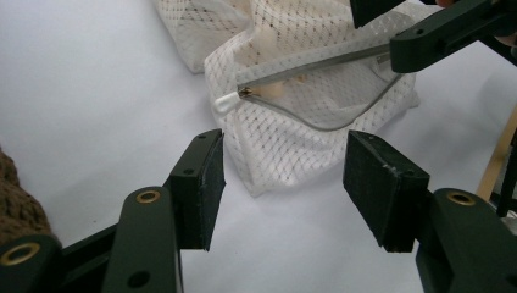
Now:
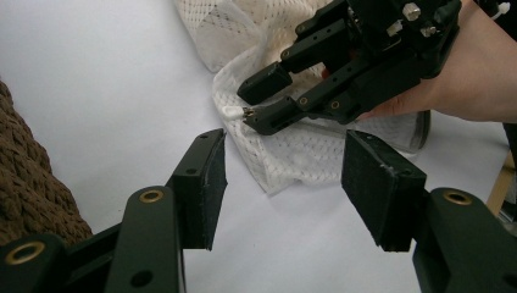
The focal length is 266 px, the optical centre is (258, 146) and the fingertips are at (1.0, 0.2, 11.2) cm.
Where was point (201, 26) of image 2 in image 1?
[181, 24]
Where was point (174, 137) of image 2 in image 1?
[154, 142]
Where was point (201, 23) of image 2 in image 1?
[180, 22]
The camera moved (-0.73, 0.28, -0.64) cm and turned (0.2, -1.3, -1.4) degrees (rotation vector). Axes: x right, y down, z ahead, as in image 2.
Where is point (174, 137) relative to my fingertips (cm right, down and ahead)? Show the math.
Match in image 1: (154, 142)
Lens distortion: small, but the shift is too small to rely on once the turn is undone
Estimated depth ≈ 19.2 cm
Right of the camera = (x - centre x) × depth / focal length = (174 - 258) × 19.2 / 266 = -6.1 cm
Down from the camera = (y - centre y) × depth / focal length = (137 - 146) × 19.2 / 266 = -0.6 cm
From the fingertips = (right, down, depth) - fingertips = (-6.1, -0.6, 19.2) - (1.0, 0.2, 11.2) = (-7.1, -0.8, 8.0) cm
Between the fingers? no
